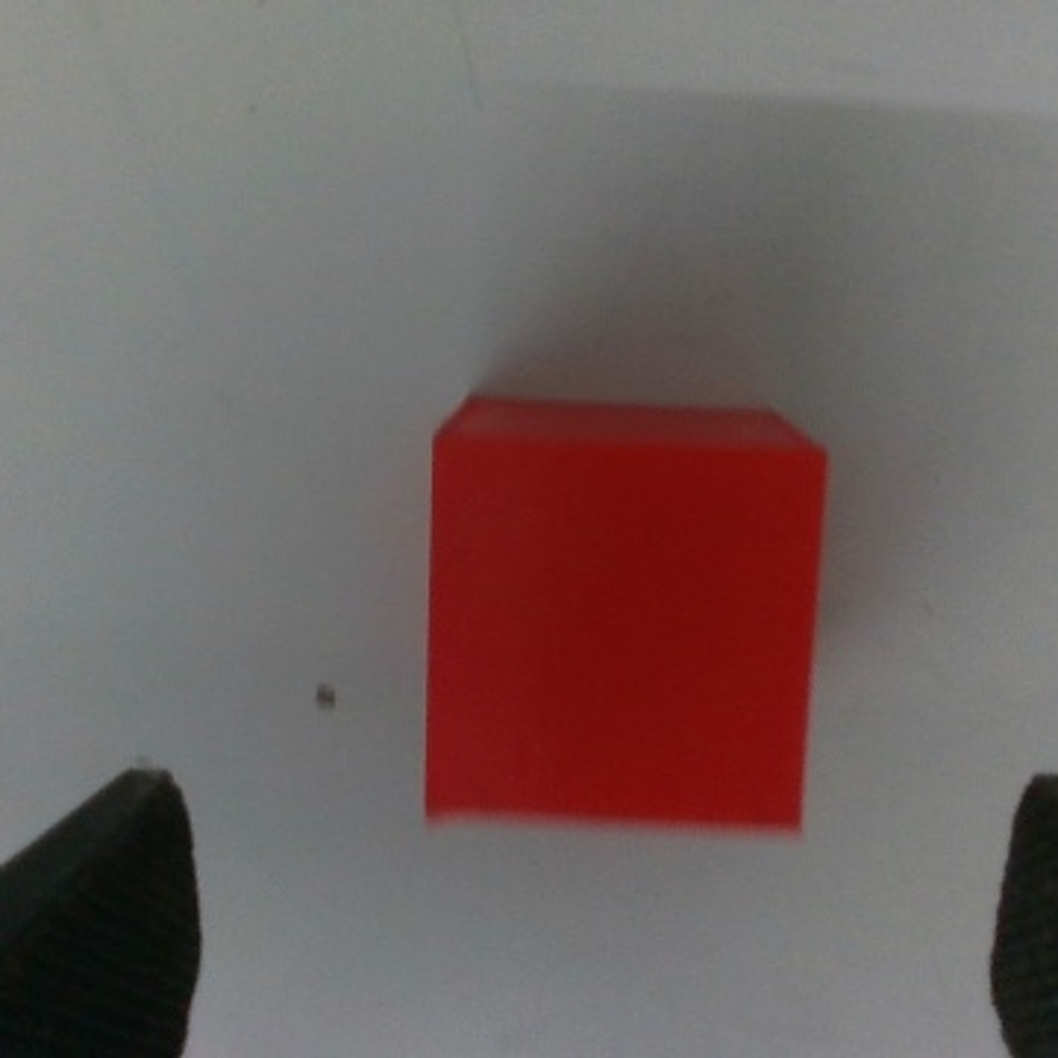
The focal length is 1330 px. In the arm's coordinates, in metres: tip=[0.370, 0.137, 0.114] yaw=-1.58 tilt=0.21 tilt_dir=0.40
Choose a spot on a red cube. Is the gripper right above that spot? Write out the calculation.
Red cube: at (627, 515)
Going straight down, the gripper lands at: (608, 705)
Gap right in the picture: about 0.002 m
Gap up in the picture: about 0.024 m
Picture right, in the arm's axes = (cos(yaw), sin(yaw)) = (cos(-1.58), sin(-1.58)) = (-0.009, -1.000)
Picture up, in the arm's axes = (-sin(yaw), cos(yaw)) = (1.000, -0.009)
Move = gap right * picture right + gap up * picture up = 0.002 * (-0.009, -1.000) + 0.024 * (1.000, -0.009) = (0.024, -0.002) m
Goal = tip + move = (0.370, 0.137) + (0.024, -0.002) = (0.394, 0.135) m
Distance to move = sqrt(0.024^2 + (-0.002)^2) = 0.024 m
Lined up (within 0.02 m)? 0.024 >= 0.02, so no
